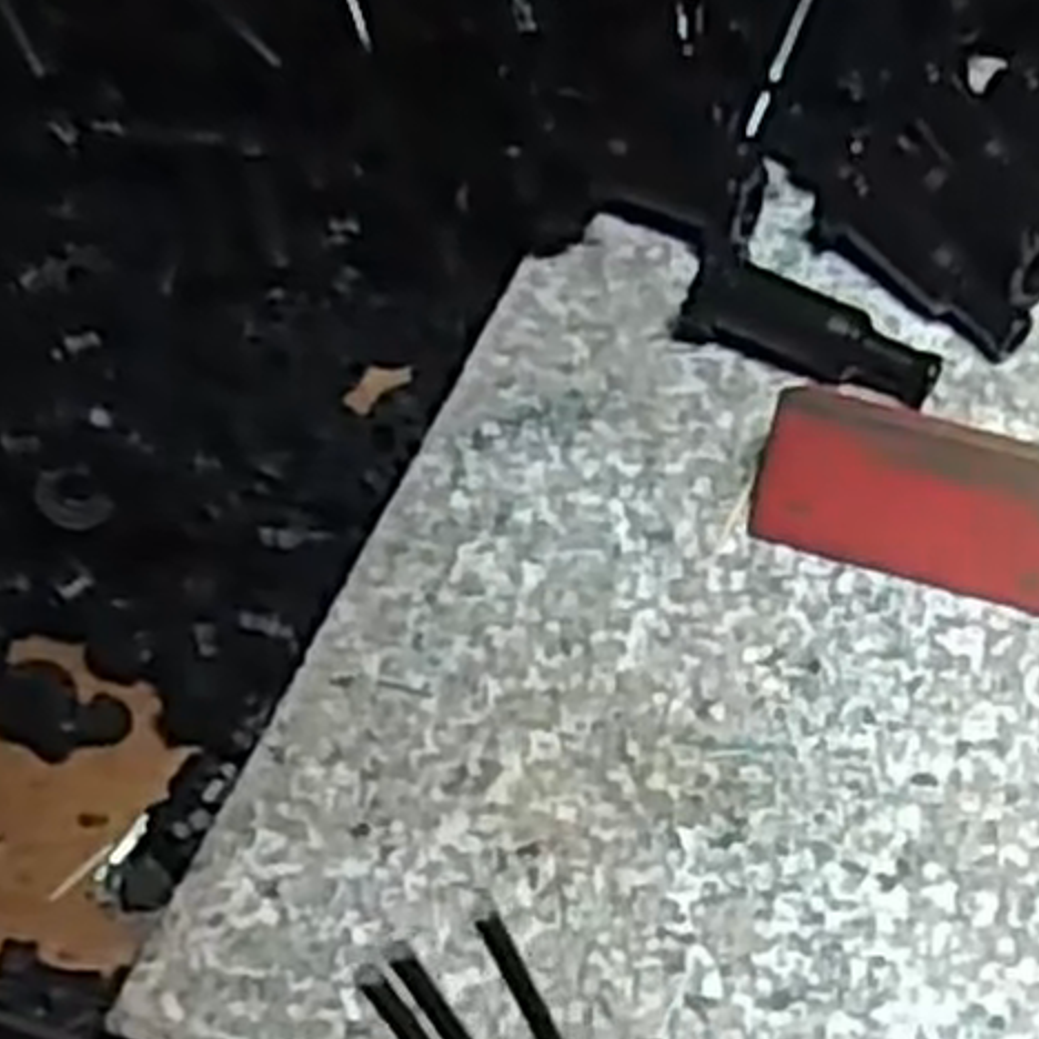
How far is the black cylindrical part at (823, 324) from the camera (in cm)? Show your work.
Opposite edges: (688, 288), (941, 369)
Physical size ≈ 6.8 cm
Apparent size = √((941 - 688)² + (369 - 288)²) = 266 px
Focal length ≈ 1700 px
Depth = focal length × physical size / apparent size = 1700 × 6.8 / 266 = 43.5 cm
